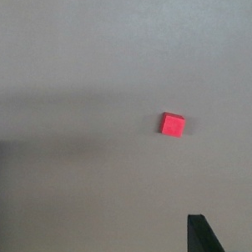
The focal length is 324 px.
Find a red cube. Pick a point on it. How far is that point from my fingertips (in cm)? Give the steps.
Where the fingertips would meet: at (92, 221), depth ~ 16.4 cm
Red cube: at (173, 123), depth ~ 58.7 cm
Forward = object depth - fingertip depth = 58.7 - 16.4 = 42.3 cm
Right of the fingertips ~ 11.8 cm
Down from the fingertips ~ -2.3 cm
Straight-line distance = sqrt(forward**2 + right**2 + down**2) = sqrt(42.3**2 + 11.8**2 + (-2.3)**2) = 44.0 cm
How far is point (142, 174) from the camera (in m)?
0.64
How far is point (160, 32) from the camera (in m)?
0.59
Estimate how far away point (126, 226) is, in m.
0.66
